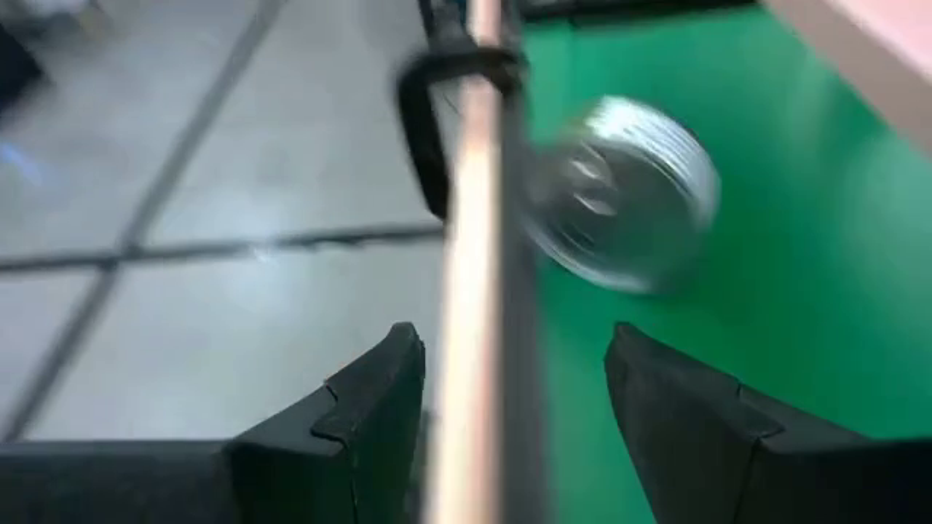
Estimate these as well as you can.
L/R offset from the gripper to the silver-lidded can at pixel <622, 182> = right: 0.056 metres
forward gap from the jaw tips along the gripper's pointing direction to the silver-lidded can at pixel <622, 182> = 0.111 metres
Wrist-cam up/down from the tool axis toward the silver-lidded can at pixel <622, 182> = up
